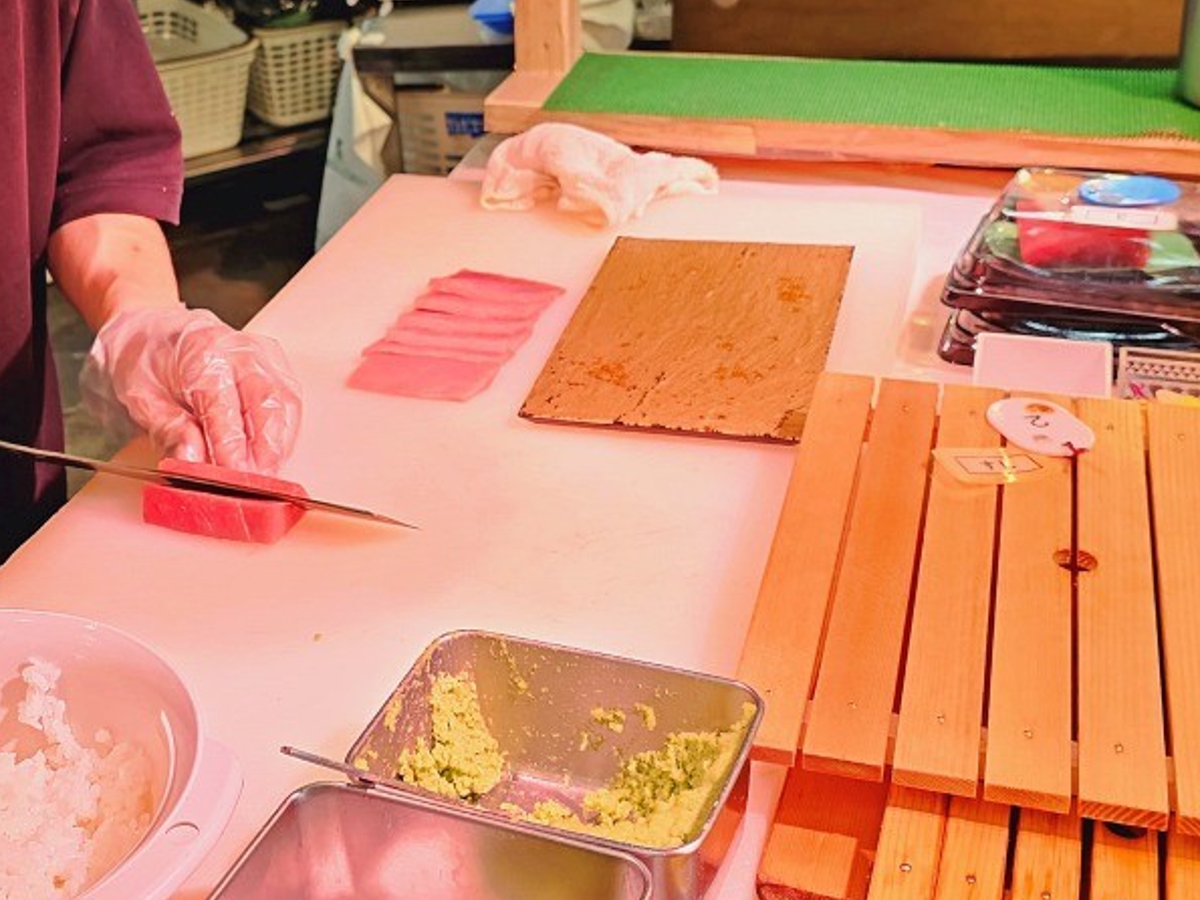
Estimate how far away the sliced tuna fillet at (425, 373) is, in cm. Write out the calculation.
Edges: (351, 372), (492, 382)
Real size ≈ 13.7 cm
Apparent size = √((492 - 351)² + (382 - 372)²) = 141 px
Focal length ≈ 1680 px
Depth = focal length · real size / apparent size = 1680 · 13.7 / 141 = 163.2 cm
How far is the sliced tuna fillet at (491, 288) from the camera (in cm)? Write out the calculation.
Edges: (427, 285), (562, 294)
Real size ≈ 14.5 cm
Apparent size = √((562 - 427)² + (294 - 285)²) = 135 px
Depth = focal length · real size / apparent size = 1680 · 14.5 / 135 = 180.4 cm
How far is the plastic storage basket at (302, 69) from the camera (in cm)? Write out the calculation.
Edges: (295, 25), (295, 128)
Real size ≈ 27.0 cm
Apparent size = 128 - 25 = 103 px
Depth = focal length · real size / apparent size = 1680 · 27.0 / 103 = 440.4 cm
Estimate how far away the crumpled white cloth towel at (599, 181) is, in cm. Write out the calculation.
Edges: (491, 153), (716, 192)
Real size ≈ 27.3 cm
Apparent size = √((716 - 491)² + (192 - 153)²) = 228 px
Depth = focal length · real size / apparent size = 1680 · 27.3 / 228 = 201.2 cm
